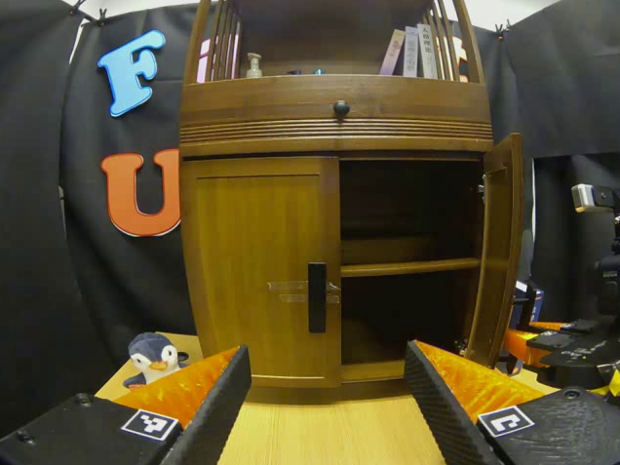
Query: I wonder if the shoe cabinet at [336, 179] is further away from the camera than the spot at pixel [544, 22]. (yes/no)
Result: no
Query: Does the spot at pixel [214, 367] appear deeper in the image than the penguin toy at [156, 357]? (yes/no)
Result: no
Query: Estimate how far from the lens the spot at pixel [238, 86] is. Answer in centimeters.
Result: I'd estimate 45.8 centimeters.
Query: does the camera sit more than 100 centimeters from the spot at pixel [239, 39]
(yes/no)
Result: no
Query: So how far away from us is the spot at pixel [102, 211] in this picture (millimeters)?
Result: That's 839 millimeters.
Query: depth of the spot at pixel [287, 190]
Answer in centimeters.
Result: Depth: 48.6 centimeters.
